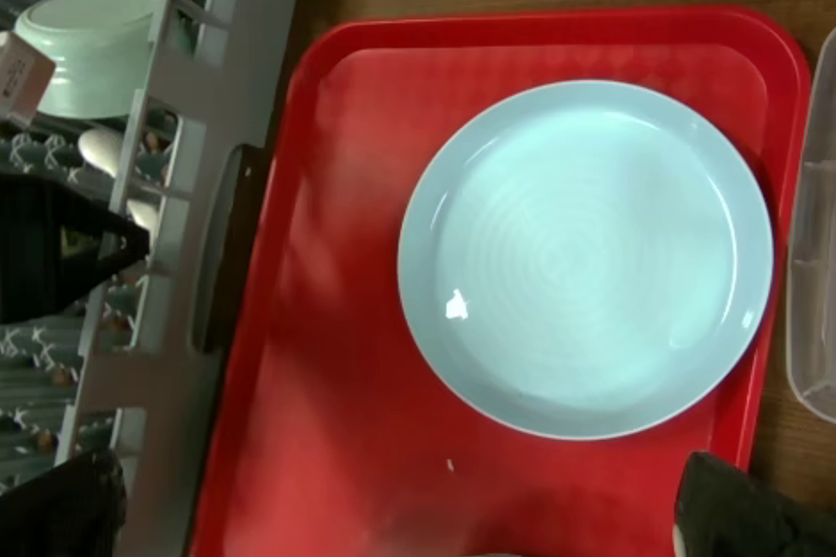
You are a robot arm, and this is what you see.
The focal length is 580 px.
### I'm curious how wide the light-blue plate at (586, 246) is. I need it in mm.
It measures about 185 millimetres.

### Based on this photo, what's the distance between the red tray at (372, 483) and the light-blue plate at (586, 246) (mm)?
About 185 millimetres apart.

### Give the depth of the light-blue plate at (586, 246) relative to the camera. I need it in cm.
The camera is 30.7 centimetres from the light-blue plate at (586, 246).

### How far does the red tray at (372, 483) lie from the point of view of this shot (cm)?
The red tray at (372, 483) sits about 34.3 centimetres away.

